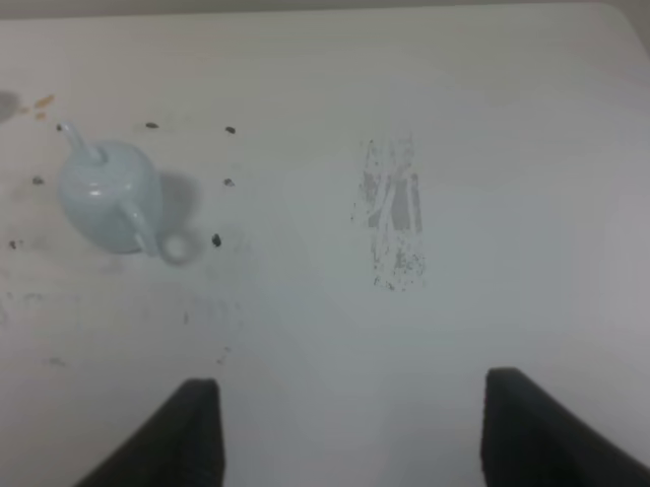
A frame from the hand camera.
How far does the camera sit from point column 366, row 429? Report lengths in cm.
About 38.5 centimeters.
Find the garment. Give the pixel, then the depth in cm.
I don't see any garment in this image.
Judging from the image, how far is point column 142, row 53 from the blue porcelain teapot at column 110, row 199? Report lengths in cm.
It comes to 28.1 centimeters.
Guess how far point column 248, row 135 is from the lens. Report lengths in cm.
It's about 56.0 centimeters away.
